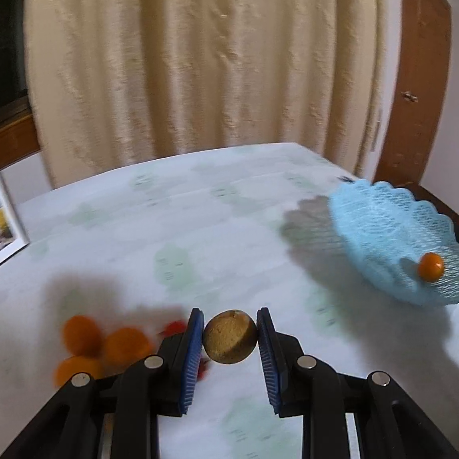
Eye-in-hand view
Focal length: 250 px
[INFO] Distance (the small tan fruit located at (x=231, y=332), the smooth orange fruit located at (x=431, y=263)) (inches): 10
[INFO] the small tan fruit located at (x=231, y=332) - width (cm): 3
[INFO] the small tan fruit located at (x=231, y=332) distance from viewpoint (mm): 110
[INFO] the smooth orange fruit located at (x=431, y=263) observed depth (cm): 21
